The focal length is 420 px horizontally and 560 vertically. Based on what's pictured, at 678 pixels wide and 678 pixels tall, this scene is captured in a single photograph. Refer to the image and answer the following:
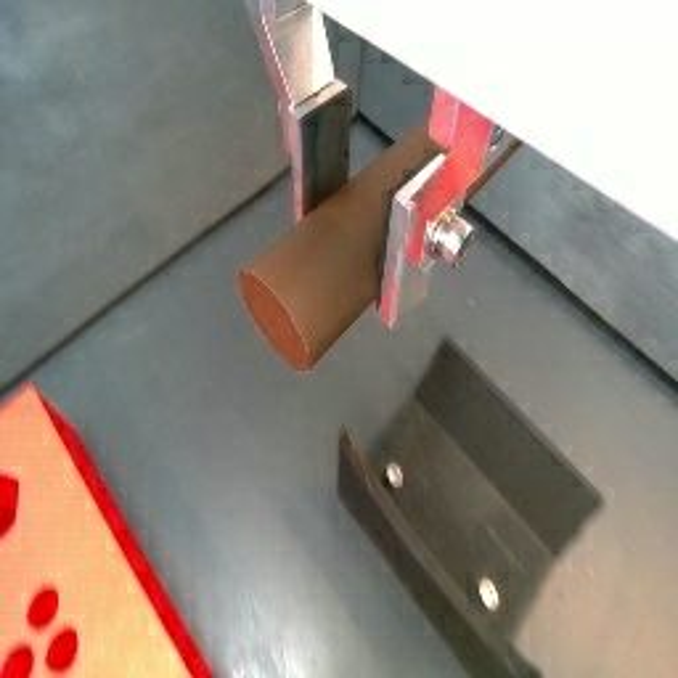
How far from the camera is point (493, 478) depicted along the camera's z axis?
273 millimetres

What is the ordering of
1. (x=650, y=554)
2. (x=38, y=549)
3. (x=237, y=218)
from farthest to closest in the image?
1. (x=237, y=218)
2. (x=650, y=554)
3. (x=38, y=549)

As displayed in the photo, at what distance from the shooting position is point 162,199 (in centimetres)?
34.6

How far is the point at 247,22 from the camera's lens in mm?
366

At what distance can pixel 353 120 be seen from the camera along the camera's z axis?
17.36 inches

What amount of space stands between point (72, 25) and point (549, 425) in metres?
0.413

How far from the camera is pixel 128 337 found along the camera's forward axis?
0.328m

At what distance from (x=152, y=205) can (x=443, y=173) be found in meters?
0.297

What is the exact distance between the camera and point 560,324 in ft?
1.100

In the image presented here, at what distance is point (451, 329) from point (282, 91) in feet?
0.784

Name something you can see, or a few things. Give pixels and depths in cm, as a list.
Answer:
- fixture (478,507): 26.8 cm

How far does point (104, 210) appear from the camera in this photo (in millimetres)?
325

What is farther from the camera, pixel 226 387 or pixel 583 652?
pixel 226 387

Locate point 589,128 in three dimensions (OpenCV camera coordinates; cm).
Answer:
(4.1, -2.5, 6.5)

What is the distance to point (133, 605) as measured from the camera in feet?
0.670

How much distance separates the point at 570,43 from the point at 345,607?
0.245 metres

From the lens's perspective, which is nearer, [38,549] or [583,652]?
[38,549]

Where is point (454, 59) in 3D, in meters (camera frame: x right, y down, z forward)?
(0.023, -0.039, 0.076)
